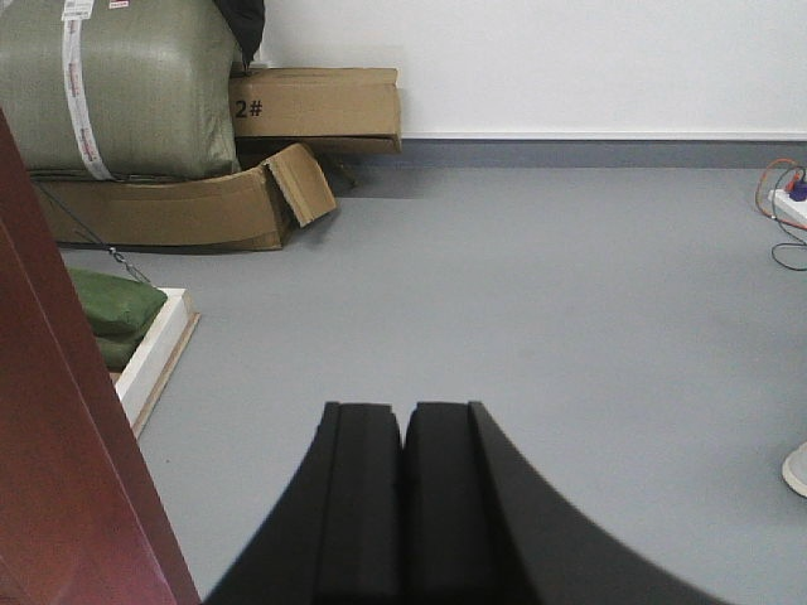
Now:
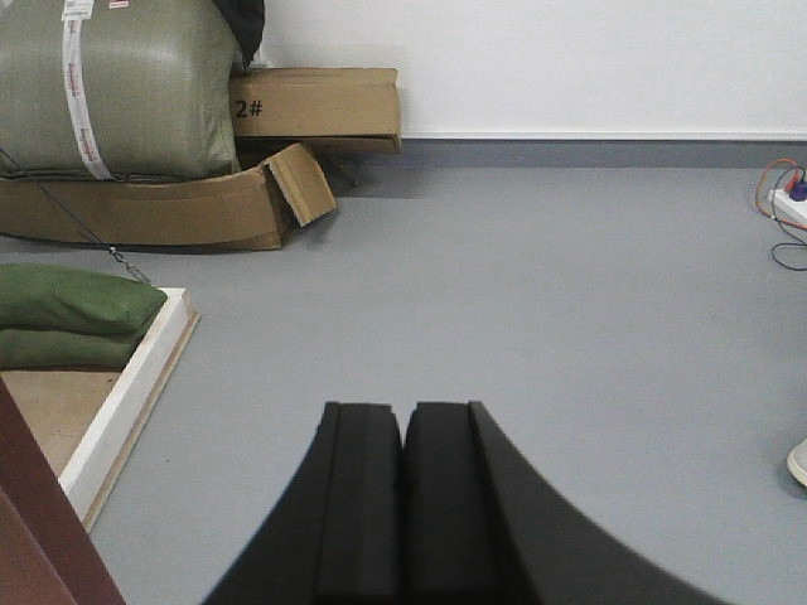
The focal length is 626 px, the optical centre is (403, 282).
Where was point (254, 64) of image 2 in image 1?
[254, 65]
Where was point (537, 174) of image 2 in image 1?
[537, 174]
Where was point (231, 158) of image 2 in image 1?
[231, 158]
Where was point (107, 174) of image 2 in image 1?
[107, 174]
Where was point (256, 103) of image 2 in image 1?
[256, 104]
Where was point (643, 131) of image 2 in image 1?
[643, 131]
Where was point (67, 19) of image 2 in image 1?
[67, 19]
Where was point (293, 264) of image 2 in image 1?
[293, 264]
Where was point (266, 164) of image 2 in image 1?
[266, 164]
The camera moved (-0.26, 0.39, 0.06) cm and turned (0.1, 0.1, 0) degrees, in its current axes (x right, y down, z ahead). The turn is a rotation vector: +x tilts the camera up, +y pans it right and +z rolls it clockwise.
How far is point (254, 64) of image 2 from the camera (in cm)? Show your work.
Same point in image 1: (254, 65)
Lens distortion: small
With the camera's turn undone = (254, 65) rotated by (-0.1, -0.1, 0) degrees = (253, 66)
Disparity in y = 66 - 64 = 2 px, too small to triangulate
Estimated depth ≈ 206.6 cm
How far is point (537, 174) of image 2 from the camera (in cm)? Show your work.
Same point in image 1: (537, 174)
Lens distortion: small
With the camera's turn undone = (537, 174) rotated by (-0.1, -0.1, 0) degrees = (536, 175)
Disparity in x = 536 - 537 = -1 px, too small to triangulate
Estimated depth ≈ 219.6 cm
